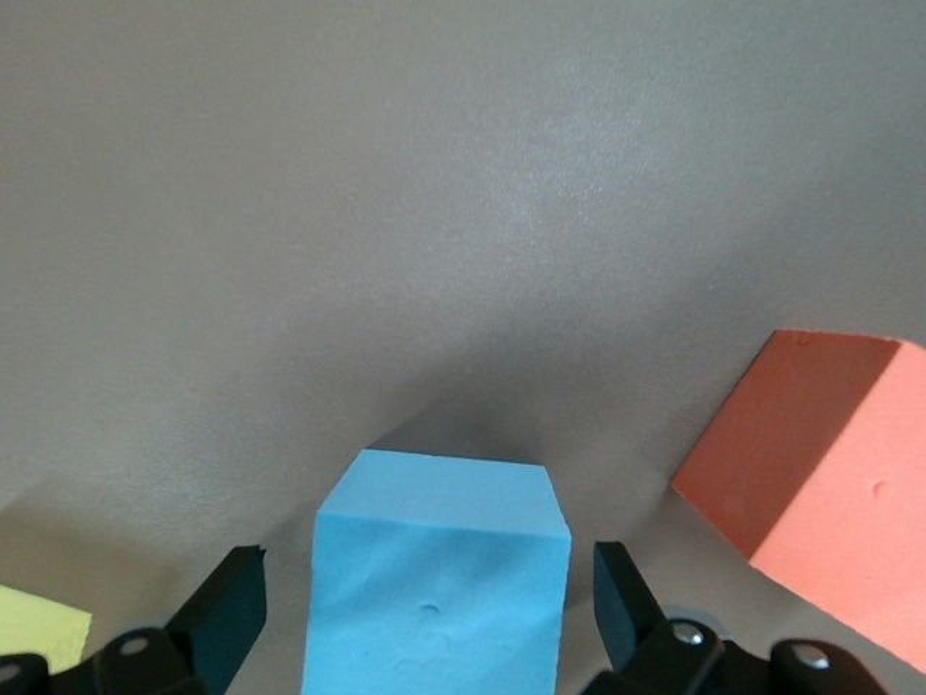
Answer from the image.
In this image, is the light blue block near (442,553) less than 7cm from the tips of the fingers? yes
